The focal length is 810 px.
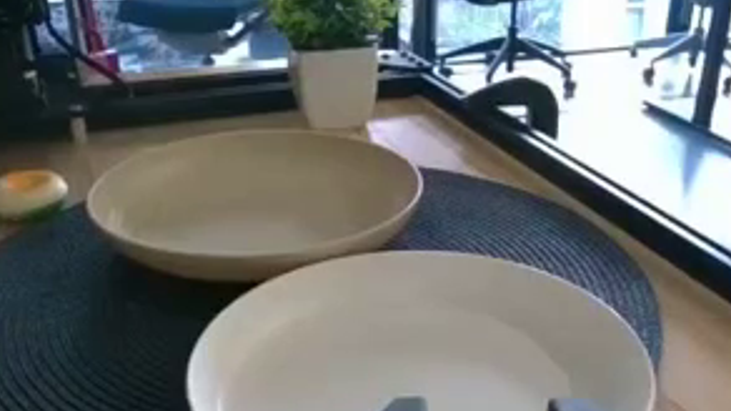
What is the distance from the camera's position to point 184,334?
1.333ft

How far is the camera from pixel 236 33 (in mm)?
3180

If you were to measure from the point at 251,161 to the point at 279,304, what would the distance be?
0.632 ft

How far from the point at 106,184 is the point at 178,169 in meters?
0.054

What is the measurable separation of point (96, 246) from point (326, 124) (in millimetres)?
276

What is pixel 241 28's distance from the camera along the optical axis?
317.2 cm

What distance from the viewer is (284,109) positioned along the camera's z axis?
0.774 meters

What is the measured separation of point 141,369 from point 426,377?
0.435 feet

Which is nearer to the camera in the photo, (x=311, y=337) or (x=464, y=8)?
(x=311, y=337)

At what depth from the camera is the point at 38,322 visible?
41.9 cm

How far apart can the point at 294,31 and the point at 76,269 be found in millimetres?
302

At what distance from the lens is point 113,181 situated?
20.56 inches

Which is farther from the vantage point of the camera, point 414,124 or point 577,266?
point 414,124

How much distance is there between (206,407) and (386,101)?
51.1 centimetres

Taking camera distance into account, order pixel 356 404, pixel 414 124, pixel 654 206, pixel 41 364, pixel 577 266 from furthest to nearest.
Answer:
1. pixel 414 124
2. pixel 654 206
3. pixel 577 266
4. pixel 41 364
5. pixel 356 404

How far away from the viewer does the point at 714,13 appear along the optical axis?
3141 millimetres

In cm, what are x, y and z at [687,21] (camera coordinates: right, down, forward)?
(154.8, -88.0, 389.8)

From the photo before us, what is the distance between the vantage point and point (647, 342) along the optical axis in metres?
0.388

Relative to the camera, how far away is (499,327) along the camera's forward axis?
1.321ft

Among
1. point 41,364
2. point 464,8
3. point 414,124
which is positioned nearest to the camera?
point 41,364

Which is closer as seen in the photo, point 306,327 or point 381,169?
point 306,327

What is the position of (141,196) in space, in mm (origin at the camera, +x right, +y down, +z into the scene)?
(-141, -4, 528)

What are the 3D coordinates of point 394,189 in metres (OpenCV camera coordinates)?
(0.019, -0.009, 0.510)
